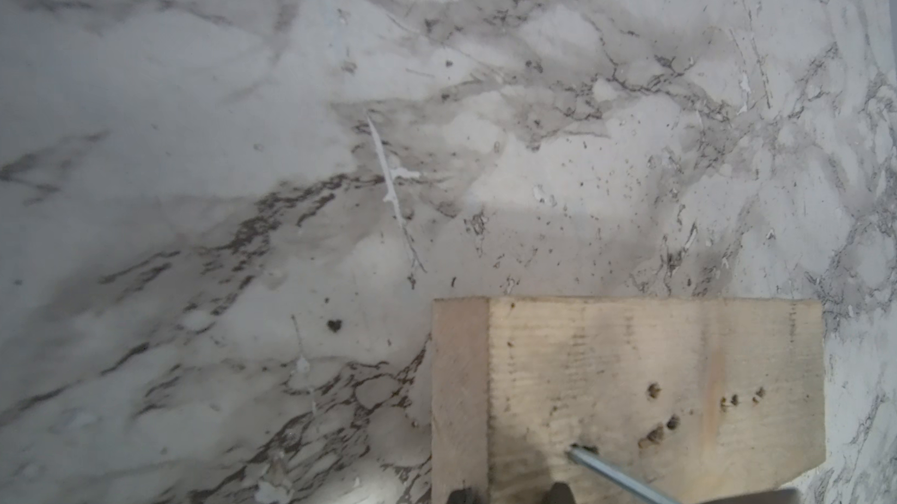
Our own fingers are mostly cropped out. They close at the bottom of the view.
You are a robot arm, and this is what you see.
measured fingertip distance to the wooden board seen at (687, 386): 6 cm
